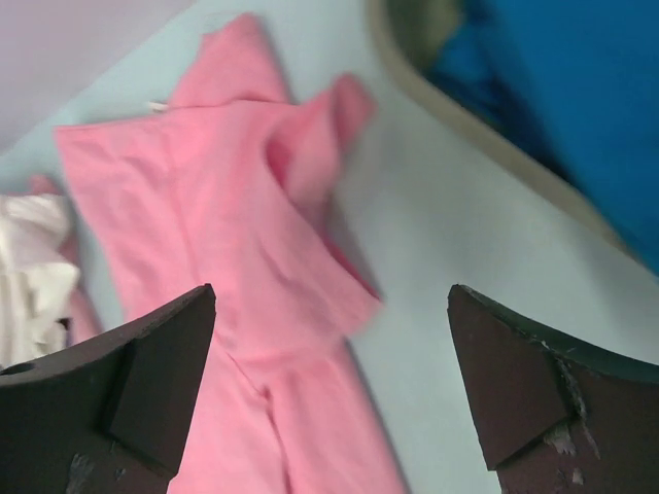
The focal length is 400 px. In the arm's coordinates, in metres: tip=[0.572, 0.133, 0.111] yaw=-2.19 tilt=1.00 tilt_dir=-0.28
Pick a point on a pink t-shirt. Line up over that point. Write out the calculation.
Pink t-shirt: at (207, 190)
Where the gripper would land: (403, 282)
Error right in the image: about -0.128 m
Error up in the image: about 0.060 m
Image right, in the arm's axes = (cos(yaw), sin(yaw)) = (cos(-2.19), sin(-2.19)) = (-0.580, -0.814)
Image up, in the arm's axes = (-sin(yaw), cos(yaw)) = (0.814, -0.580)
Move = error right * image right + error up * image up = -0.128 * (-0.580, -0.814) + 0.060 * (0.814, -0.580) = (0.123, 0.069) m
Target = tip + move = (0.572, 0.133) + (0.123, 0.069) = (0.695, 0.202) m
Length of the move = sqrt(0.123^2 + 0.069^2) = 0.141 m
Lined up before moving (within 0.02 m)? 0.141 >= 0.02, so no
